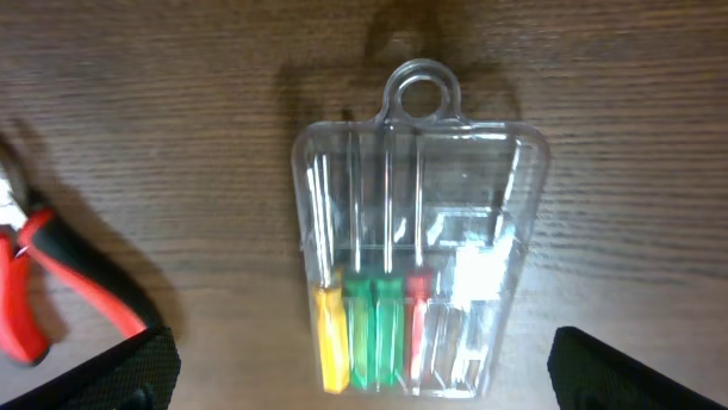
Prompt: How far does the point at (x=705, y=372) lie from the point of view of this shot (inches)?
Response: 7.0 inches.

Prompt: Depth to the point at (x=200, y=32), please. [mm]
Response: Roughly 109 millimetres from the viewpoint.

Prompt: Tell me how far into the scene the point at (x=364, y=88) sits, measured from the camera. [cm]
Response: Its depth is about 11.6 centimetres.

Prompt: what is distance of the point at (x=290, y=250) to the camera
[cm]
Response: 14.8 centimetres from the camera.

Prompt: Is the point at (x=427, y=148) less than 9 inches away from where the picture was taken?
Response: yes

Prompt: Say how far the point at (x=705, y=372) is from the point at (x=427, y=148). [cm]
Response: About 17.6 centimetres, straight-line.

